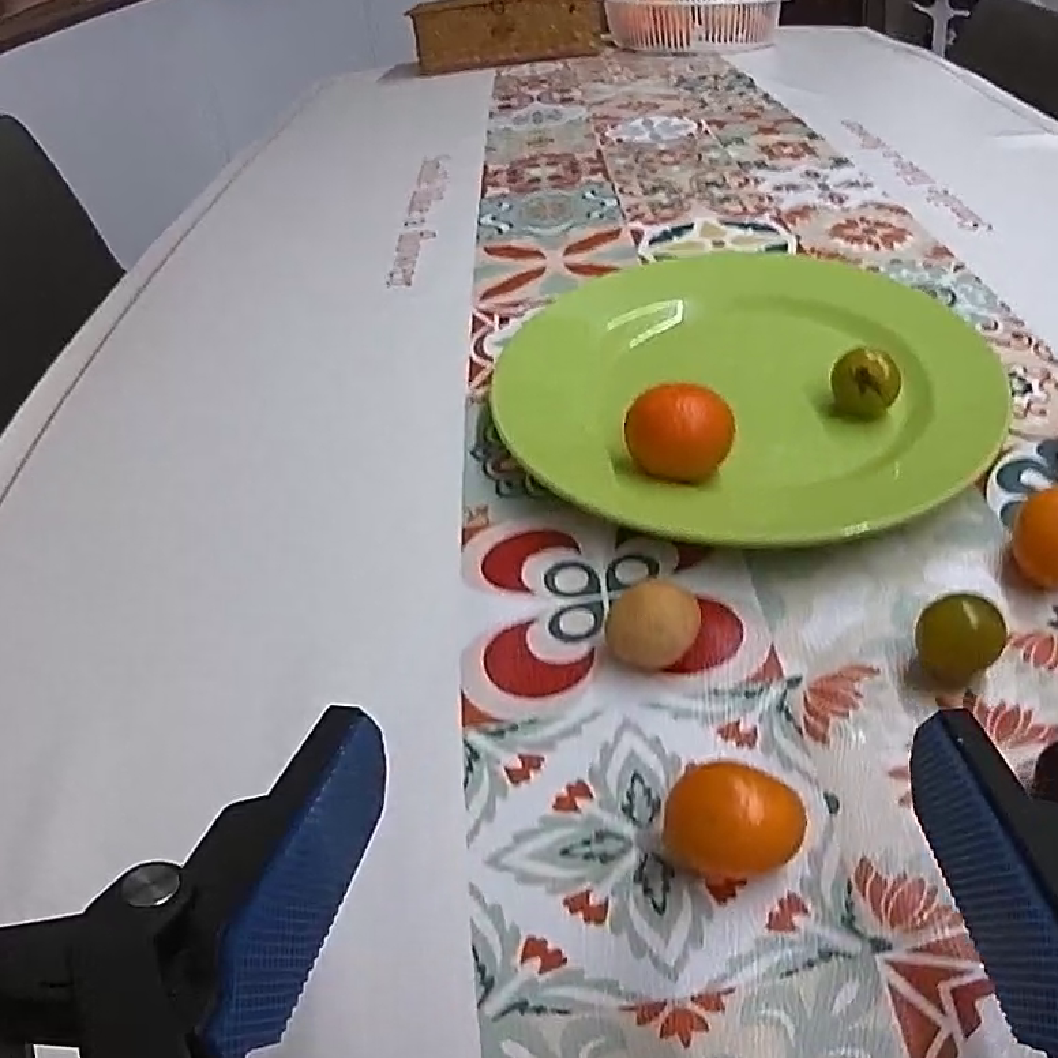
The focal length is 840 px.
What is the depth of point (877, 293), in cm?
40.2
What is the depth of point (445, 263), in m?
0.504
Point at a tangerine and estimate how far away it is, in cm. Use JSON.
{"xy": [675, 424], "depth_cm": 29.5}
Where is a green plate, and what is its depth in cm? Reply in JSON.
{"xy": [760, 331], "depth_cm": 39.8}
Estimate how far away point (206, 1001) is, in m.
0.060
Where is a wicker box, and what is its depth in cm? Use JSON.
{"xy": [555, 18], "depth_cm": 99.0}
